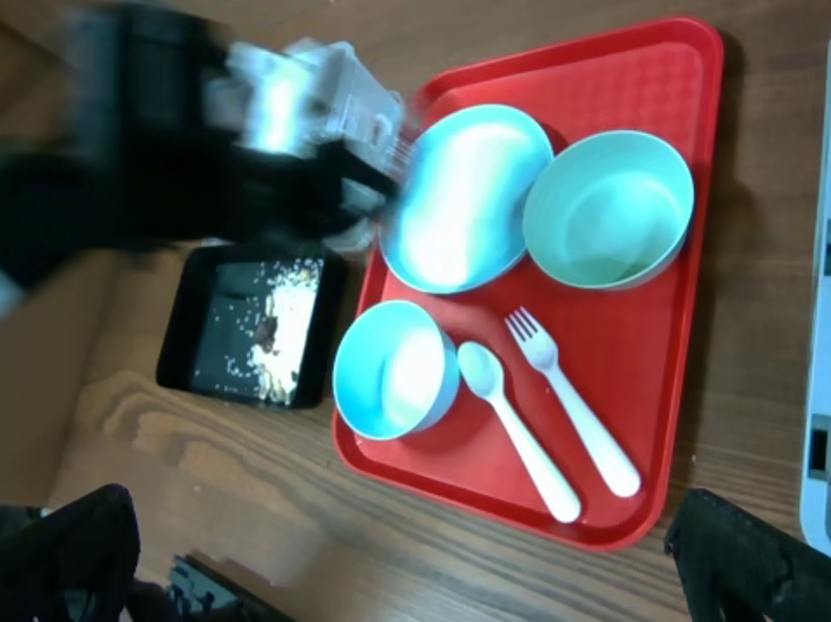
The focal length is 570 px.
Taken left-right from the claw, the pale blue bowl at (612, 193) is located 16.1 cm to the right.
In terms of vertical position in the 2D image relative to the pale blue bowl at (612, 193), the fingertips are further down.
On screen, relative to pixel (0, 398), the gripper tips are lower.
